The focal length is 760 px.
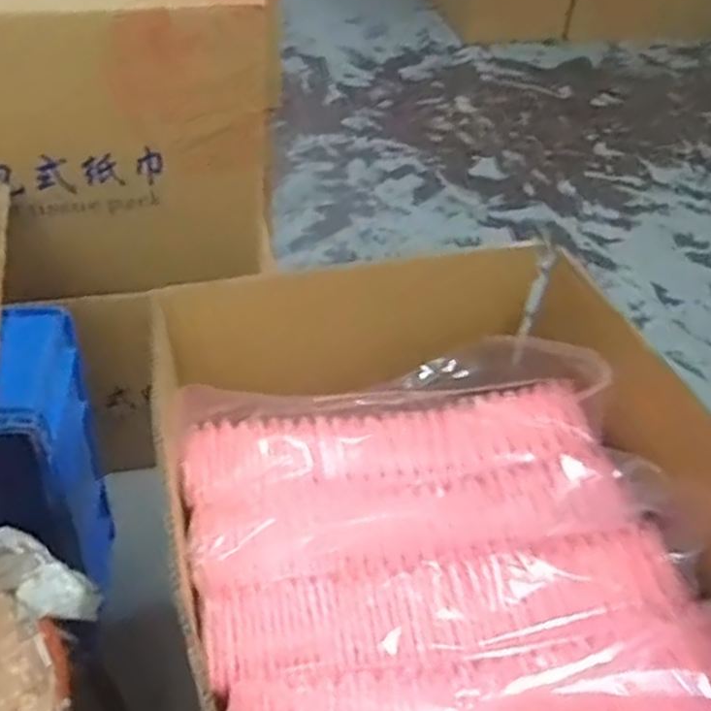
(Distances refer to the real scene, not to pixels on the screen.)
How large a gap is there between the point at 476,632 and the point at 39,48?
0.683 metres

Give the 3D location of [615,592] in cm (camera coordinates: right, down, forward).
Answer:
(20.9, 18.8, 65.2)

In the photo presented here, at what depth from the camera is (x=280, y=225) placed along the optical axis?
5.559 ft

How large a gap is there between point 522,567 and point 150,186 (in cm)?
56.3

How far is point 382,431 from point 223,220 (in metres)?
0.353

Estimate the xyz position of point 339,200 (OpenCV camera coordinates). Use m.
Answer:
(-0.038, -0.376, 1.800)

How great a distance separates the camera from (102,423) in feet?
3.556

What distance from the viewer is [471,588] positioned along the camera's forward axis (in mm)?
646

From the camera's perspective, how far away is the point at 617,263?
66.16 inches

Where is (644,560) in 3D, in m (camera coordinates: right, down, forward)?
(0.242, 0.169, 0.675)

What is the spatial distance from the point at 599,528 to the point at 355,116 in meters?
1.568

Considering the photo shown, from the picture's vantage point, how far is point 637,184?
1.909m

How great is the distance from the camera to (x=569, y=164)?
6.582 ft

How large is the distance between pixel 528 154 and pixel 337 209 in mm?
532

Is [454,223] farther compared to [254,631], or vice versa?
[454,223]

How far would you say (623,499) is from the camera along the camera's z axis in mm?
700

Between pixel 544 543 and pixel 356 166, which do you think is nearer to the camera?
pixel 544 543

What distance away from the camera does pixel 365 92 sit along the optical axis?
2.154m

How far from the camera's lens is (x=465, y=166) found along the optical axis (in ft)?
6.265

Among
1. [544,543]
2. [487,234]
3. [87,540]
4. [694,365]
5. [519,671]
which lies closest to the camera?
[519,671]

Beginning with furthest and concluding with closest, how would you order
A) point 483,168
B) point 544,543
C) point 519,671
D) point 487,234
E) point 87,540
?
point 483,168 → point 487,234 → point 87,540 → point 544,543 → point 519,671

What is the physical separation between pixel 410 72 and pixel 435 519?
6.183ft

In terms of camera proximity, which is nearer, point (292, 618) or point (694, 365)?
point (292, 618)
